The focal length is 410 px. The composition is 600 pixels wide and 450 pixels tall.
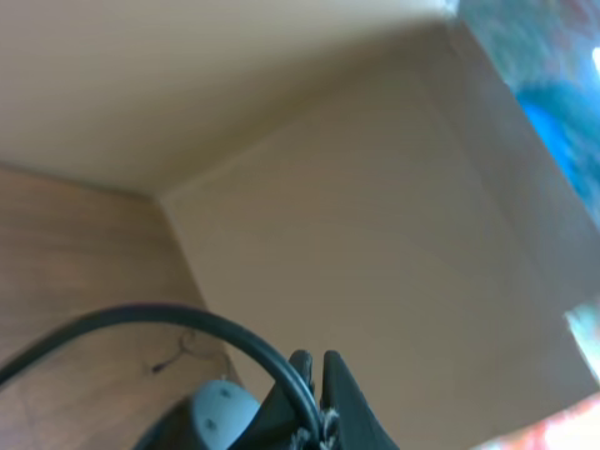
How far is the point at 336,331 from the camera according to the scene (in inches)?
33.52

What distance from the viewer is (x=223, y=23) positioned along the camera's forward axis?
0.532 m

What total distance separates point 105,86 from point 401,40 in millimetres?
553

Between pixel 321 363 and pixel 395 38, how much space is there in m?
0.672

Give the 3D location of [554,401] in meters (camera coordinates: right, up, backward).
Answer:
(0.490, -0.341, -0.748)

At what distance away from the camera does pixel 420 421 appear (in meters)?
0.801

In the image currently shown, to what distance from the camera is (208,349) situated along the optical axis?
32.69 inches

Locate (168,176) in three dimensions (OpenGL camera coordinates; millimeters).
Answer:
(-280, 102, -879)

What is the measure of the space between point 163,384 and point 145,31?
51.8 centimetres

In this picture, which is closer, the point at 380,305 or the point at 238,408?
the point at 238,408

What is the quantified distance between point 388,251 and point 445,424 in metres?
0.362

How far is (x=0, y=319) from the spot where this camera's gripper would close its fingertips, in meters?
0.516

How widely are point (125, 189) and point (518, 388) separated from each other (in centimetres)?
87.8

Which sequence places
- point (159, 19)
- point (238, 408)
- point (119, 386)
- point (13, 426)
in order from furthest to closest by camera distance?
1. point (119, 386)
2. point (159, 19)
3. point (13, 426)
4. point (238, 408)

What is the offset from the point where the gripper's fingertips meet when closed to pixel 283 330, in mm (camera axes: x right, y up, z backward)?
(-39, -194, -784)

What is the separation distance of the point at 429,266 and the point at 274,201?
35.8 centimetres

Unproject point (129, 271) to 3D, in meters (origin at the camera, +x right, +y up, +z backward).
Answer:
(-0.300, -0.083, -0.730)

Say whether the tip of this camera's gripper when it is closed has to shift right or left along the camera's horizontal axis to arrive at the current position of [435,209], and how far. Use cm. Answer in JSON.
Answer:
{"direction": "right", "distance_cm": 27.4}

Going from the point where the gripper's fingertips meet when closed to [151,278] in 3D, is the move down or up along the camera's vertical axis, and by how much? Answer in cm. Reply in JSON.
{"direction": "down", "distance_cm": 6.7}

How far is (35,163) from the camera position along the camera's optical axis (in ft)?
2.059

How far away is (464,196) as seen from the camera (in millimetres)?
805

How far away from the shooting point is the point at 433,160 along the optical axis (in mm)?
822

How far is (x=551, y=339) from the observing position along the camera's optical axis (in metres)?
0.755

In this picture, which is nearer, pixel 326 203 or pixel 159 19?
pixel 159 19

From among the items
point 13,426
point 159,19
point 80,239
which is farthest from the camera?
point 80,239

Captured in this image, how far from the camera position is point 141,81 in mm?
568

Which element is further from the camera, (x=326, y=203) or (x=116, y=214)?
(x=326, y=203)
